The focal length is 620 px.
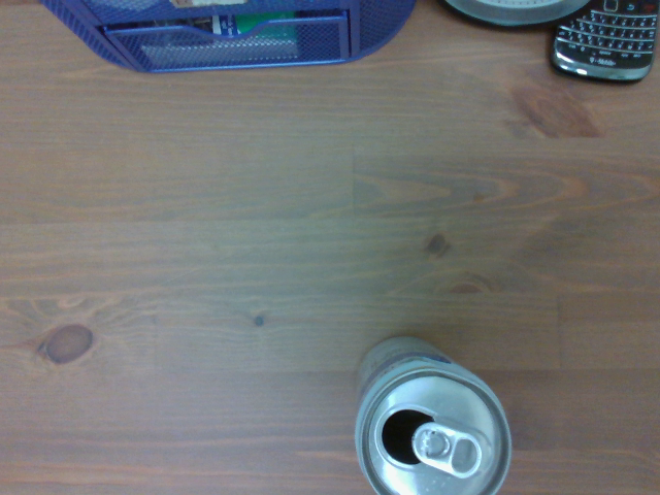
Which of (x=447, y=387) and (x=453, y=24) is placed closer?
(x=447, y=387)

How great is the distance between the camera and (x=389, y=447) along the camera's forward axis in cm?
21.9

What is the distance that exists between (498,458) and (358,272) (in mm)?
152

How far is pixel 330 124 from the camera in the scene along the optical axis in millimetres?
359

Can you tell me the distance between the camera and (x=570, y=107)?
35.6 centimetres

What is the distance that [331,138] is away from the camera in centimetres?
35.8

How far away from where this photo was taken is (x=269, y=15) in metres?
0.309

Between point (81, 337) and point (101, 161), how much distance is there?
3.97 inches

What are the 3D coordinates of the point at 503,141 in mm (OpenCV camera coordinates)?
(98, -57, 356)

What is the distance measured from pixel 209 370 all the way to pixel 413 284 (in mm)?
124

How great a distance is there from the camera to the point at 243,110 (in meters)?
0.361

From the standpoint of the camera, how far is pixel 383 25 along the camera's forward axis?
336 millimetres

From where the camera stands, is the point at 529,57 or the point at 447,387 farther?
the point at 529,57

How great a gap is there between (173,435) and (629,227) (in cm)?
27.9

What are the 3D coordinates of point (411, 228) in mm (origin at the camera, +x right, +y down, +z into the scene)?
(46, -8, 354)

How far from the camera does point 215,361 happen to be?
35.2 centimetres

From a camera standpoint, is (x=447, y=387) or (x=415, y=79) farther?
(x=415, y=79)

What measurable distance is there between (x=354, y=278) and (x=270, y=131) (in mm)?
97

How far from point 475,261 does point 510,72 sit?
11.0 centimetres

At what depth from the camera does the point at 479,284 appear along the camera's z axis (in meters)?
0.351

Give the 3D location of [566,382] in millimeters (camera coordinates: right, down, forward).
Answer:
(130, 77, 348)
